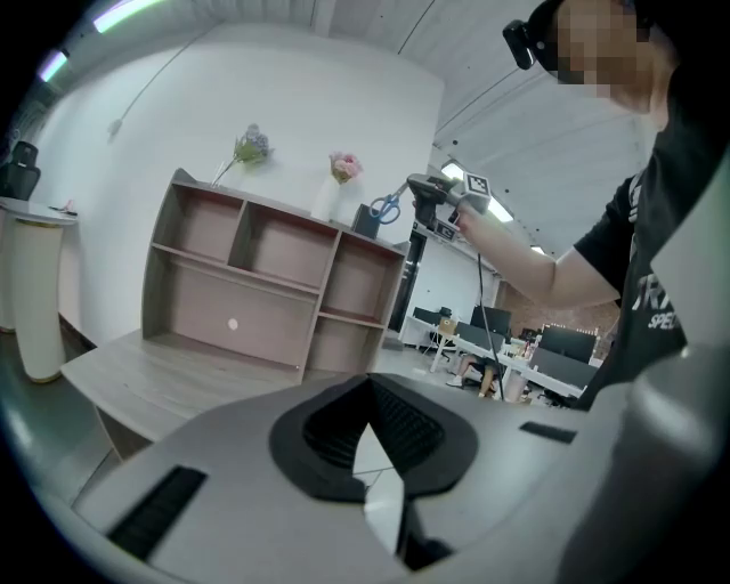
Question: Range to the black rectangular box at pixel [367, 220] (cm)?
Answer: Its depth is about 56.6cm.

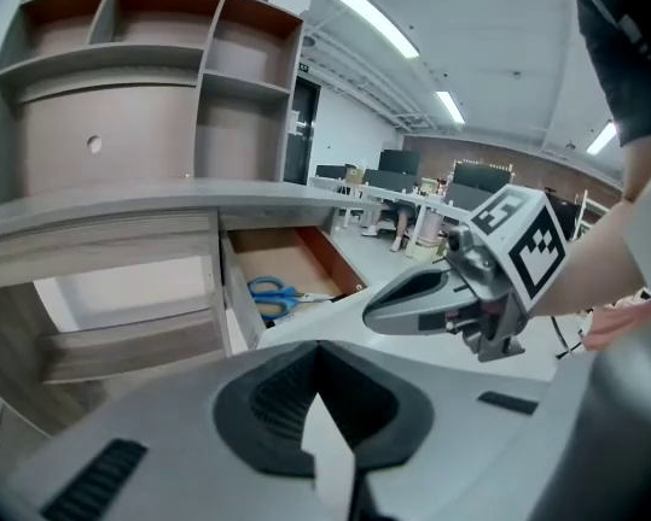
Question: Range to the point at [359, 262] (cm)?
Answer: Its depth is about 189.3cm.

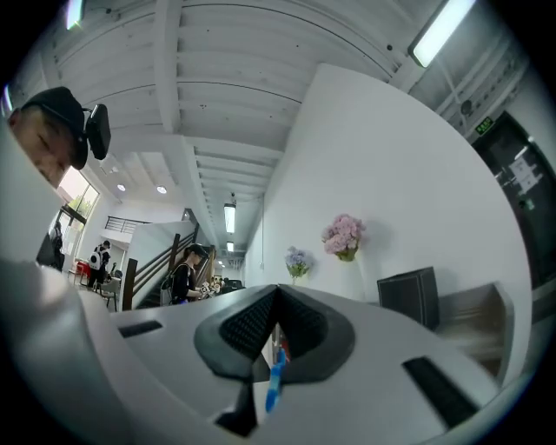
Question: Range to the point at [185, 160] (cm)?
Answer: Its depth is about 134.3cm.

